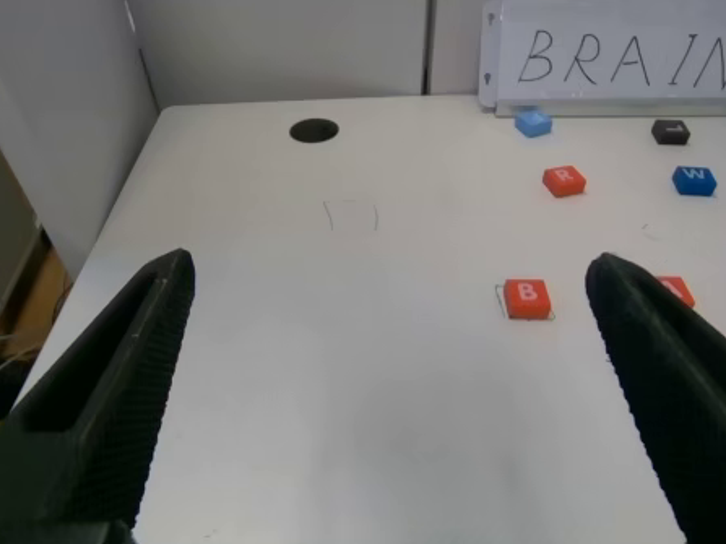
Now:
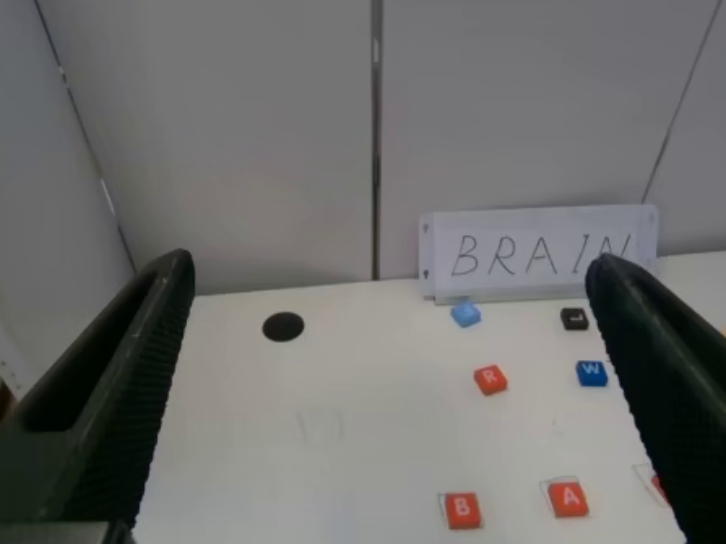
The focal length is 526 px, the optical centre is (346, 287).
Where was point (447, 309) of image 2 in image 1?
[510, 120]
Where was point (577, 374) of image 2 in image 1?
[674, 183]
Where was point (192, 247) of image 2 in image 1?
[213, 37]
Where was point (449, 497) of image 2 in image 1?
[509, 284]
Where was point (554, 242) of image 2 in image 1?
[650, 44]
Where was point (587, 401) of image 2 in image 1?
[686, 210]
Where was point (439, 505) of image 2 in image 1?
[496, 295]
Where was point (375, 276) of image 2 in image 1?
[426, 91]
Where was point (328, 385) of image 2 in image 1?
[364, 182]
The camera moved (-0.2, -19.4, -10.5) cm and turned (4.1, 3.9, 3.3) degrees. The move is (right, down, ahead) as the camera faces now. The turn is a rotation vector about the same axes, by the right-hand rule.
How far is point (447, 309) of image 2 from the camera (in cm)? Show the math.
In image 1: (510, 120)
Lens distortion: small
Without the rotation = (510, 120) rotated by (-4.1, -3.9, -3.3) degrees = (460, 155)
Shift in y = 155 - 309 = -154 px
Pixels from centre = 155 - 287 = -132 px
Depth = (focal length * move down - pixels from centre * move ahead) / shift = (526 * (-19.4) - (-132) * (-10.5)) / (-154) = (-10204.4 - 1386) / (-154) = -11590.4 / (-154) = 75.3 cm
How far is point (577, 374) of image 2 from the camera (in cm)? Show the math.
In image 1: (674, 183)
Lens distortion: small
Without the rotation = (674, 183) rotated by (-4.1, -3.9, -3.3) degrees = (618, 208)
Shift in y = 208 - 374 = -166 px
Pixels from centre = 208 - 287 = -79 px
Depth = (focal length * move down - pixels from centre * move ahead) / shift = (526 * (-19.4) - (-79) * (-10.5)) / (-166) = (-10204.4 - 829.5) / (-166) = -11033.9 / (-166) = 66.5 cm
